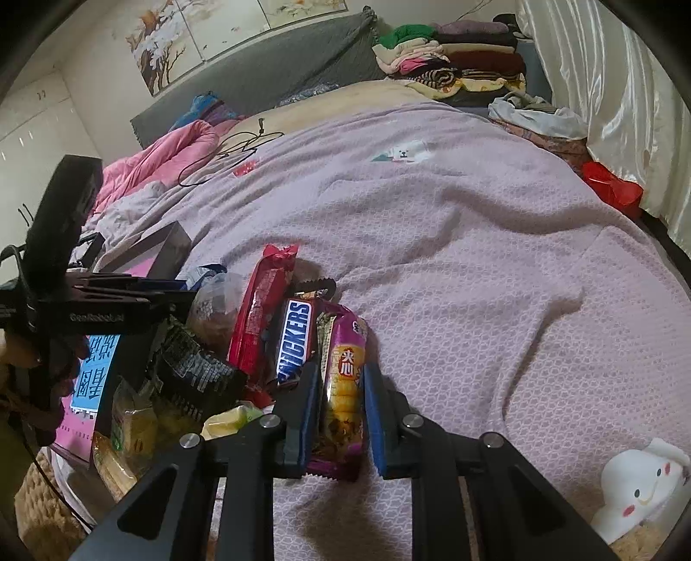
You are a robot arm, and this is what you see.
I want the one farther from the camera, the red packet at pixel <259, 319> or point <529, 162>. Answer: Point <529, 162>
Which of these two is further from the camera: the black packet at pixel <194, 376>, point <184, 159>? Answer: Point <184, 159>
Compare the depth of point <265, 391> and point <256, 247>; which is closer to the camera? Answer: Point <265, 391>
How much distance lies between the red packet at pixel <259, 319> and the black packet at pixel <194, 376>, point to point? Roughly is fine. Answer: 50mm
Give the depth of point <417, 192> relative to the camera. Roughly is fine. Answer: 187mm
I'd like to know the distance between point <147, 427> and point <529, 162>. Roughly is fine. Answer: 389mm
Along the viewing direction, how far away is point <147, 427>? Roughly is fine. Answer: 104mm
